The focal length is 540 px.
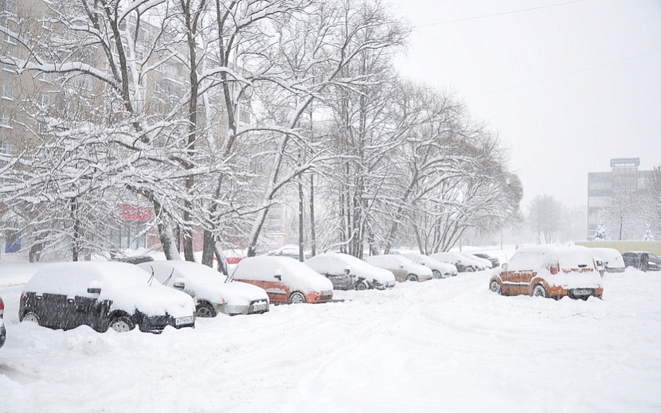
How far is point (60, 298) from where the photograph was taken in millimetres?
10992

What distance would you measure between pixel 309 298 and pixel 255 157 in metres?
10.1

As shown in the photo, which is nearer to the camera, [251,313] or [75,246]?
[251,313]

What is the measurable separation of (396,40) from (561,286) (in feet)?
41.8

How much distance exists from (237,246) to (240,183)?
17.0 meters

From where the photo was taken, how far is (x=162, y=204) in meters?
13.4

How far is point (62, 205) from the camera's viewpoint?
13.7 metres

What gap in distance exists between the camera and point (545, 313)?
13.7 m

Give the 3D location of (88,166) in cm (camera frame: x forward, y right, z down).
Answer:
(1311, -588, -97)

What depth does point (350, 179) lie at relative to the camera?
28.0m

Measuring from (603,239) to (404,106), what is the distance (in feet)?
133

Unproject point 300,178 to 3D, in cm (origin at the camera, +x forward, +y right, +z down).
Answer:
(2469, -136, -127)

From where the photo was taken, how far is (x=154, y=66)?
20.0m

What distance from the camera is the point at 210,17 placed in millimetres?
22172

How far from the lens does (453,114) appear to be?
37.1m

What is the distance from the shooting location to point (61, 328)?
10.9 meters

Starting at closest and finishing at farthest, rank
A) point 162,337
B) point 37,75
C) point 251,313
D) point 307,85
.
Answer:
point 162,337 → point 251,313 → point 37,75 → point 307,85

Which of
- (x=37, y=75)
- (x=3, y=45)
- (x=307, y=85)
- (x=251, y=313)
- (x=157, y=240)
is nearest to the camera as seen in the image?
(x=251, y=313)

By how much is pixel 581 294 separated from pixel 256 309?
32.7 feet

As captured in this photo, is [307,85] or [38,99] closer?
[38,99]

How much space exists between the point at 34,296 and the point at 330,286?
8004 mm

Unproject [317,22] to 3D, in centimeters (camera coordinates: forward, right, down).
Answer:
(2530, -62, -861)

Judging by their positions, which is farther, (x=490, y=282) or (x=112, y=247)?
(x=112, y=247)
